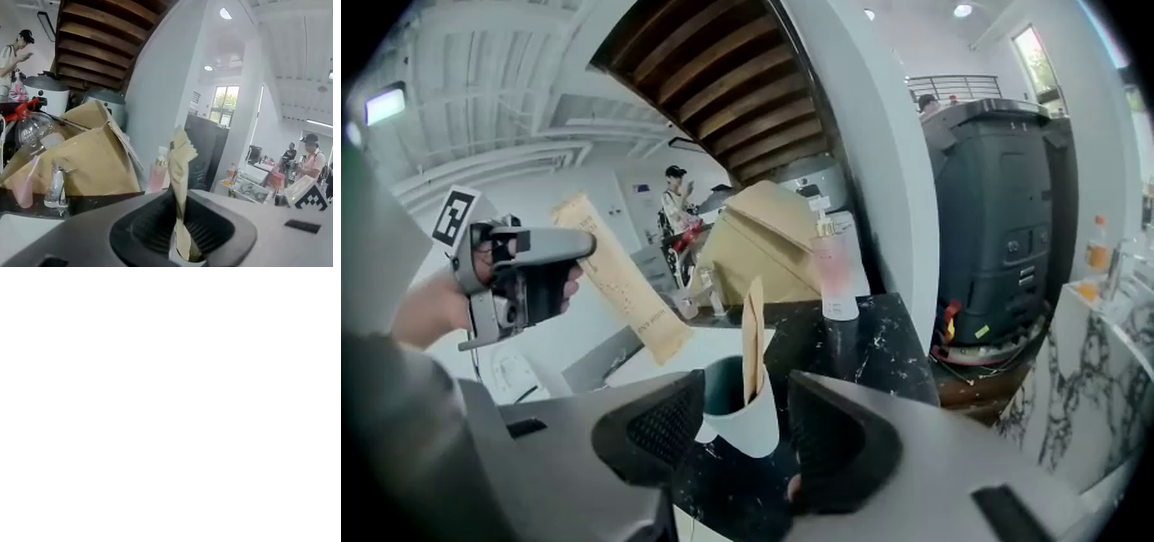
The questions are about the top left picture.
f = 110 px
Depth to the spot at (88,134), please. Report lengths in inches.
Approx. 13.4 inches
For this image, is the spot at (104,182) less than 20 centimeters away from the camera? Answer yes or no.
No
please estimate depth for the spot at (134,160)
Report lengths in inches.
Approx. 17.8 inches
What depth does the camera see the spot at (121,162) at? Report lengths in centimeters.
Approx. 44.8 centimeters
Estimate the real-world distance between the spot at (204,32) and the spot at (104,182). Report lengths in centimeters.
Approx. 126.3 centimeters
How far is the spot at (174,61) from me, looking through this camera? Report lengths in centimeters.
Approx. 99.3 centimeters
